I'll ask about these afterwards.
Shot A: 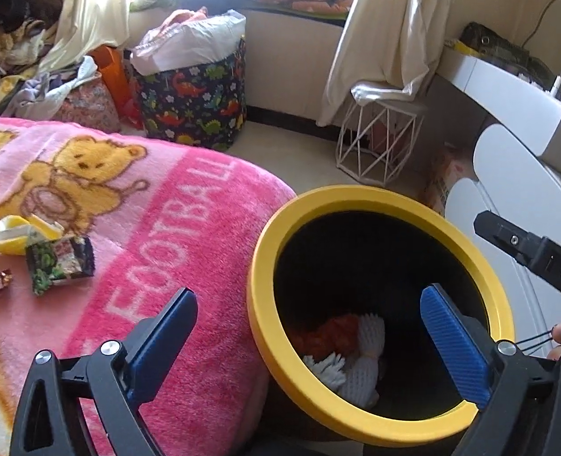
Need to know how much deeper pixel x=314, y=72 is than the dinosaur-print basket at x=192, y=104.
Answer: About 222 millimeters
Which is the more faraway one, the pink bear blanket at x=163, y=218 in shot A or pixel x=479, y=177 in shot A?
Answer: Pixel x=479, y=177 in shot A
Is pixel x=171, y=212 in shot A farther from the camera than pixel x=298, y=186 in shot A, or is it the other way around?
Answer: Pixel x=298, y=186 in shot A
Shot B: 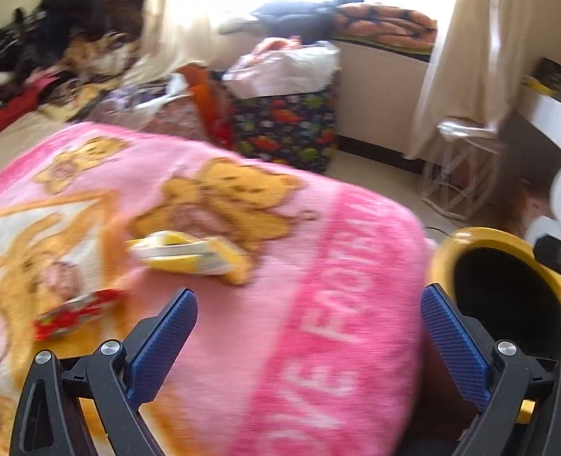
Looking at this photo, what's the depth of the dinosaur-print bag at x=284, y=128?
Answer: About 1124 millimeters
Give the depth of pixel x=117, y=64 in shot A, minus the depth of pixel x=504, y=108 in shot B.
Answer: 344 millimeters
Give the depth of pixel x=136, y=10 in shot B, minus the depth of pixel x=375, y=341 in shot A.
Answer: 829 millimeters
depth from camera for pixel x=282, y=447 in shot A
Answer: About 180 millimeters
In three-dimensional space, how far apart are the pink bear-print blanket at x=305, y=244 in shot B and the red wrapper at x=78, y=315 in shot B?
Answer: About 252 millimeters
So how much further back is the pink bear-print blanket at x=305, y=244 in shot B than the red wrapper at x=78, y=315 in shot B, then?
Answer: About 125 millimeters
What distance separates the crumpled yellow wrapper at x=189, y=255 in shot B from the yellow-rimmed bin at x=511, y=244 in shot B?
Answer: About 419 millimeters
